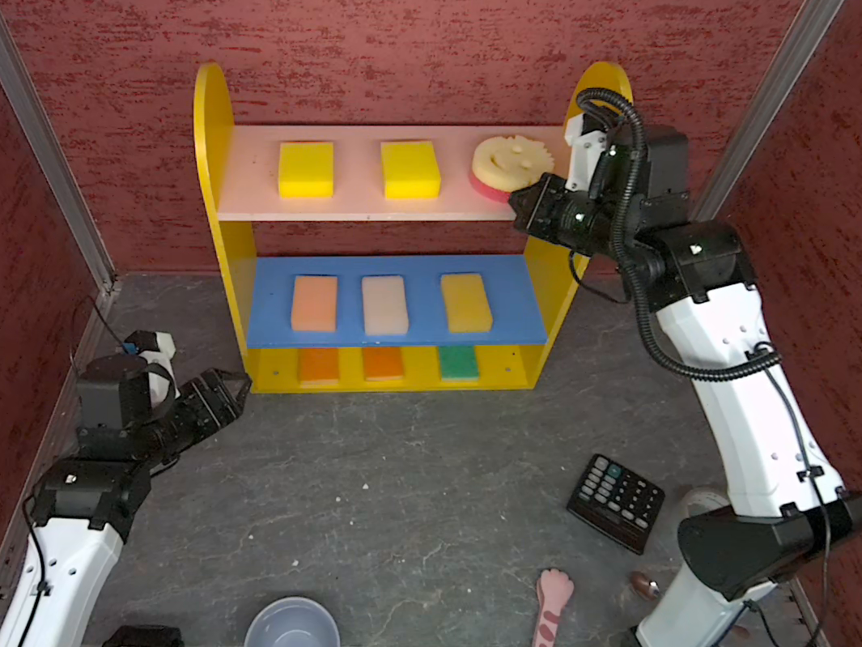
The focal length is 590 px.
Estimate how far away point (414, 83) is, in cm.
93.6
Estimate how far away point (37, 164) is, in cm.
102.6
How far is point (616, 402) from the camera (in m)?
1.05
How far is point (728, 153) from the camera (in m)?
1.03
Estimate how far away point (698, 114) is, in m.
0.99
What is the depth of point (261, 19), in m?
0.86
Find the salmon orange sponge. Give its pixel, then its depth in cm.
(316, 299), 97.2 cm
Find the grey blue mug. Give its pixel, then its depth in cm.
(294, 644), 78.7 cm
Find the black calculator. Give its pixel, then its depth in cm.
(619, 504), 89.8 cm
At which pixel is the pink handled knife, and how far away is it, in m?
(555, 590), 0.815 m
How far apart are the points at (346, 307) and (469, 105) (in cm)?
38.9
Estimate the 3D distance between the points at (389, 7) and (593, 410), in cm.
73.7
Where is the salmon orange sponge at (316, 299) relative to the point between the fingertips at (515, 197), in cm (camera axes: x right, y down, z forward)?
-26.6, 11.2, 24.8
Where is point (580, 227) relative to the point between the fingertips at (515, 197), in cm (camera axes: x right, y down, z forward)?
3.1, 6.1, -12.9
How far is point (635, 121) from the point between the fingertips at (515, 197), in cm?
24.3
